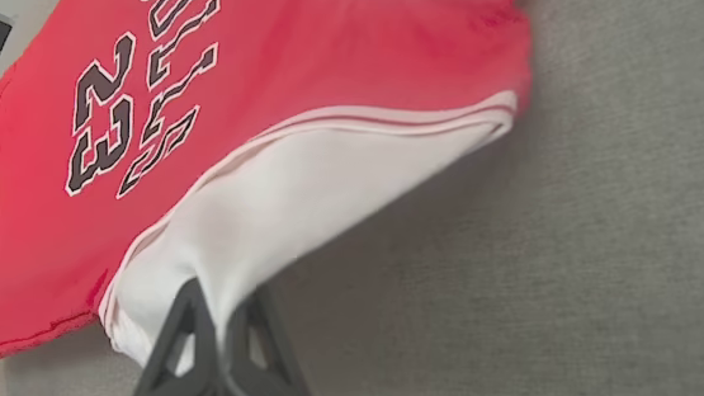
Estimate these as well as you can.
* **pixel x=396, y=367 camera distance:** 0.189 m
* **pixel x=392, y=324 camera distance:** 0.193 m
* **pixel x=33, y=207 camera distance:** 0.367 m
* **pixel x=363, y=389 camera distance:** 0.196 m
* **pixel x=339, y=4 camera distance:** 0.223 m
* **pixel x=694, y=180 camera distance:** 0.152 m
